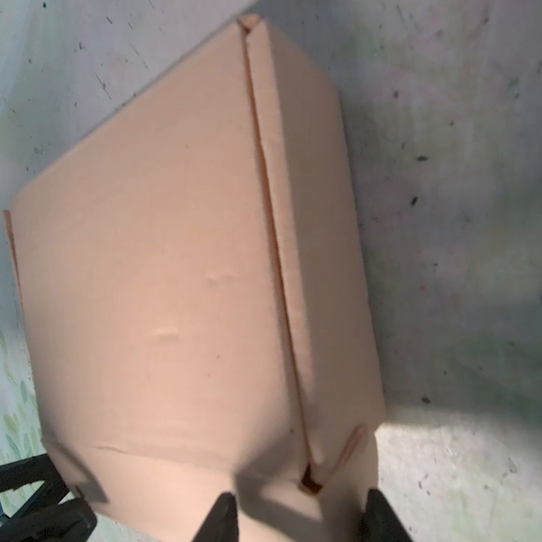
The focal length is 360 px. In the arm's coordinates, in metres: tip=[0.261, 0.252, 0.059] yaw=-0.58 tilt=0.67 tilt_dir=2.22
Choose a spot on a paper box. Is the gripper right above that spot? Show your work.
Paper box: pixel (188, 256)
Spot straight below the gripper: (292, 507)
Gap right in the image ≈ -0.033 m
Gap up in the image ≈ 0.060 m
Image right, in the arm's axes = (cos(yaw), sin(yaw)) = (cos(-0.58), sin(-0.58)) = (0.836, -0.548)
Image up, in the arm's axes = (-sin(yaw), cos(yaw)) = (0.548, 0.836)
Move = gap right · image right + gap up · image up = -0.033 · (0.836, -0.548) + 0.060 · (0.548, 0.836) = (0.005, 0.068) m
Target = tip + move = (0.261, 0.252) + (0.005, 0.068) = (0.266, 0.320) m
Distance to move = √(0.005² + 0.068²) = 0.068 m
Lined up (within 0.02 m)? 0.068 ≥ 0.02, so no
